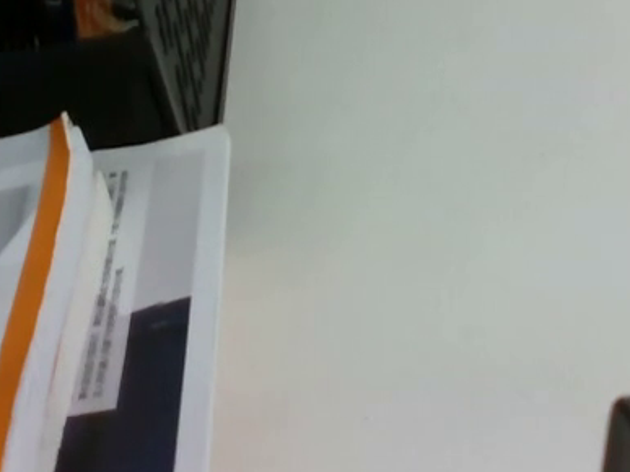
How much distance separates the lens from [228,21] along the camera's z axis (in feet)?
1.639

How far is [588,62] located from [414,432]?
0.665 feet

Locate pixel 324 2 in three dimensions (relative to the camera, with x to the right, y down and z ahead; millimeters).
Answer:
(5, -120, 502)

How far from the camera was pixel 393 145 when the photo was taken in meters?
0.409

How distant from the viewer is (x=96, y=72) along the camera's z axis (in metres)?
0.335

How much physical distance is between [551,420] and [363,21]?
24.5 centimetres

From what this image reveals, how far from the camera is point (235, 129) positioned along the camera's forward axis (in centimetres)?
43.5

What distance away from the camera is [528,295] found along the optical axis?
0.339 meters

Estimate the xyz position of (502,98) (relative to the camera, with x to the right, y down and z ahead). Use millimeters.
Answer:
(79, -59, 421)

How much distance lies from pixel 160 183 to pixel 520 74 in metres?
0.179

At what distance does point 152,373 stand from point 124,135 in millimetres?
110

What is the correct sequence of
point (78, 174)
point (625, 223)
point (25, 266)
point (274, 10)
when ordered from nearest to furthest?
point (25, 266), point (78, 174), point (625, 223), point (274, 10)

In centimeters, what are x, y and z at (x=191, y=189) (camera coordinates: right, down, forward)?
(-4.2, -1.6, 33.3)

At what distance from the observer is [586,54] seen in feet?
1.425

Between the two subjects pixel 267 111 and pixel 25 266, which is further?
pixel 267 111

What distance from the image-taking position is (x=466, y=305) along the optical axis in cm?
34.0

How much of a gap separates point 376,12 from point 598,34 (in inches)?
4.19

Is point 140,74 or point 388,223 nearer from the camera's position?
point 140,74

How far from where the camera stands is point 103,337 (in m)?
0.290

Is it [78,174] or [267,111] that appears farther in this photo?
[267,111]

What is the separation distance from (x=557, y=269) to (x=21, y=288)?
18.1cm

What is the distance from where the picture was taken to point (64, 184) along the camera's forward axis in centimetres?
29.7

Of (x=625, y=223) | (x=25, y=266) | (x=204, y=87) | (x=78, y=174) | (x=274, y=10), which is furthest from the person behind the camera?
(x=274, y=10)
